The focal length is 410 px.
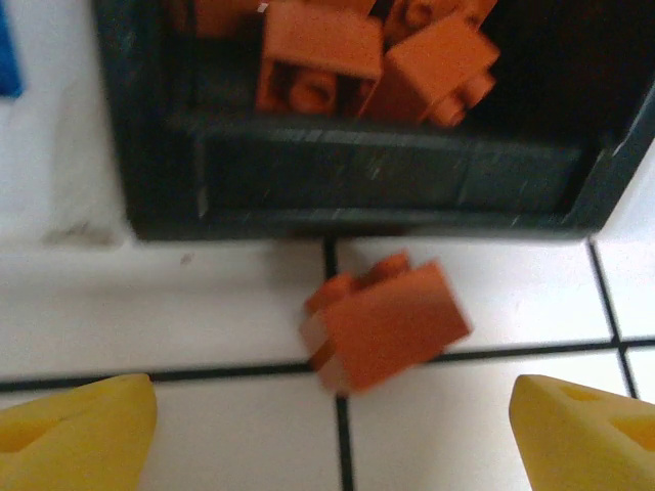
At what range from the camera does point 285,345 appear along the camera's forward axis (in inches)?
4.42

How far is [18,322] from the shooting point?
0.326 feet

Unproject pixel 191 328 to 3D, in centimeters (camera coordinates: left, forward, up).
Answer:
(3.6, 10.8, -2.2)

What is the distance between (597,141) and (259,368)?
10.3cm

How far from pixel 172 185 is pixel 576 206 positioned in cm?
9.6

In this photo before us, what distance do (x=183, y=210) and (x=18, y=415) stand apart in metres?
0.047

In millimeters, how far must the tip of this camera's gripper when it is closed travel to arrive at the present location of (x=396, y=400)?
29

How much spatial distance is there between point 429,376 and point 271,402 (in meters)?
0.046

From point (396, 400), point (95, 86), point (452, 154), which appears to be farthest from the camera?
point (396, 400)

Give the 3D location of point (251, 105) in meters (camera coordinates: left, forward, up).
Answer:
(0.024, 0.128, 0.045)

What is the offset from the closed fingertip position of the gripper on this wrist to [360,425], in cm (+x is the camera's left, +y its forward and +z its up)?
(-0.8, 1.6, -1.4)

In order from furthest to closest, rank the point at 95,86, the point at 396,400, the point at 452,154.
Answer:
the point at 396,400 > the point at 452,154 > the point at 95,86

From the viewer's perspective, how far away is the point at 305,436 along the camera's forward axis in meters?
0.106

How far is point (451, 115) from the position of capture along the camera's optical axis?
11.3 cm

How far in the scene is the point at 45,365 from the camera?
0.098m

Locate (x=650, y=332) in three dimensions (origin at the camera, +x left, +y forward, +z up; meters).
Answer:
(-0.115, 0.142, -0.030)

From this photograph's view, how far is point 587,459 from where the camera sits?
0.068m

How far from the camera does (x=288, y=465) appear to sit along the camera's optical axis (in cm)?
10.3

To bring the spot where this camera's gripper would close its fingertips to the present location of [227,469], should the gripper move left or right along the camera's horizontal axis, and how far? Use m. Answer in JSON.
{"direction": "left", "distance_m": 0.026}

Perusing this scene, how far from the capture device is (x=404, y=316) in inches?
3.53

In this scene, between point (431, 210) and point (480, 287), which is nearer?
point (431, 210)

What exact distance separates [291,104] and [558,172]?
0.073 metres

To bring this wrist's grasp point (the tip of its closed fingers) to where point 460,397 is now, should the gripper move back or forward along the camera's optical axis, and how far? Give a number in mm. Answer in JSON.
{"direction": "forward", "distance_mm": 25}

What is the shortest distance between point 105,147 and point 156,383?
2.39 inches

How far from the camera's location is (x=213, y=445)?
0.101m

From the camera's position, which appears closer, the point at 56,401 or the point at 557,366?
the point at 56,401
